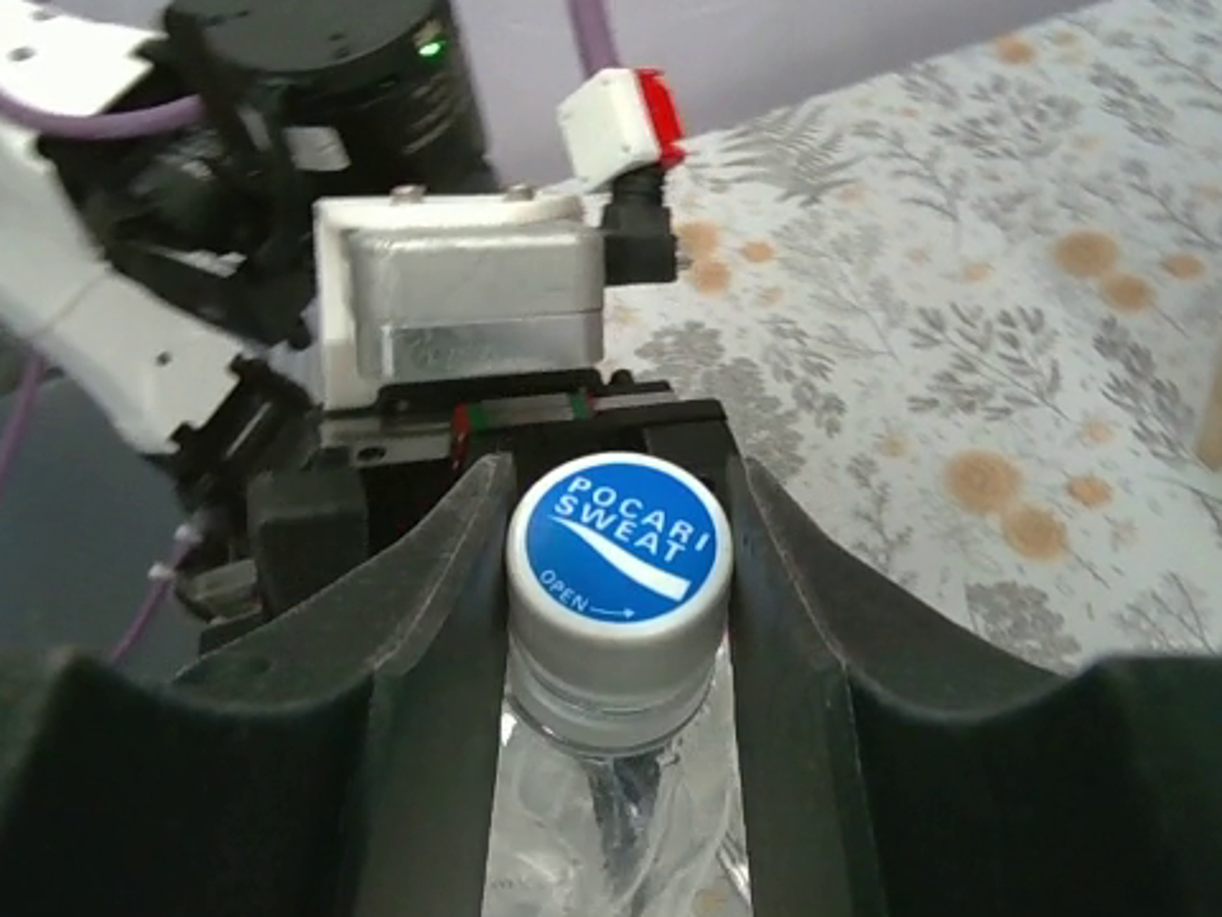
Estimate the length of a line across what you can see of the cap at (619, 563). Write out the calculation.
True size ≈ 4.0 cm
Edge pixels: (619, 454), (619, 750)
Apparent size = 750 − 454 = 296 px
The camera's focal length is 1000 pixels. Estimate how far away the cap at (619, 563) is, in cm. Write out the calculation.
Depth = focal length × true size ÷ apparent size = 1000 × 4.0 ÷ 296 = 13.5 cm
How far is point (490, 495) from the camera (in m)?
0.122
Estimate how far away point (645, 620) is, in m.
0.122
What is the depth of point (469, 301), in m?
0.163
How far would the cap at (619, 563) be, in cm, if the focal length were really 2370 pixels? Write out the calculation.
Depth = focal length × true size ÷ apparent size = 2370 × 4.0 ÷ 296 = 32.0 cm
